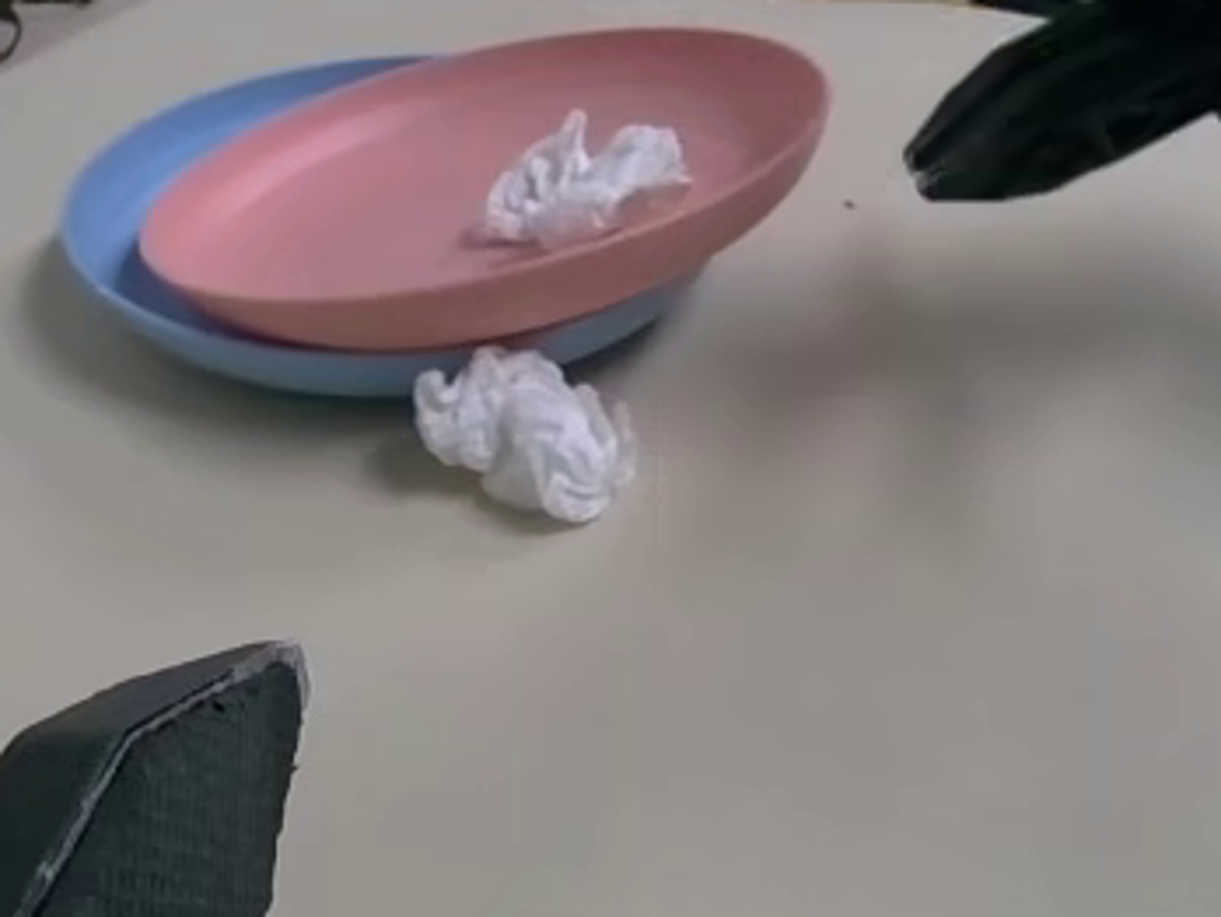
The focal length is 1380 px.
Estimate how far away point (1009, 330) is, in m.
0.39
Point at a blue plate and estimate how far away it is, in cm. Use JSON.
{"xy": [110, 197], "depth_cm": 40.3}
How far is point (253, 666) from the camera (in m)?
0.09
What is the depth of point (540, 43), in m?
0.47
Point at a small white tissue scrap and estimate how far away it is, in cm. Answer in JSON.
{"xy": [544, 442], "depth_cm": 31.3}
